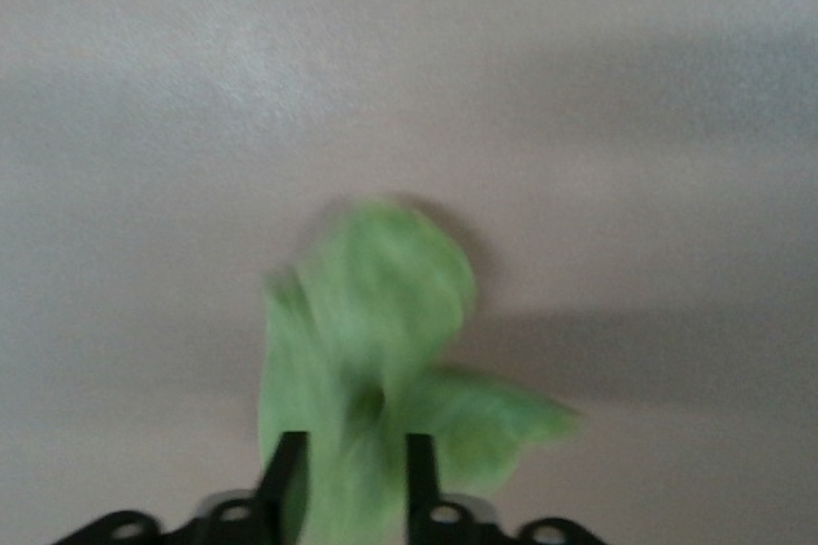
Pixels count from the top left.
sideways offset of the crinkled green lettuce @ 371,330 from fingertips (centimetres; count left as positive) = -0.3
the crinkled green lettuce @ 371,330 depth along approach from fingertips (centimetres) = 4.5
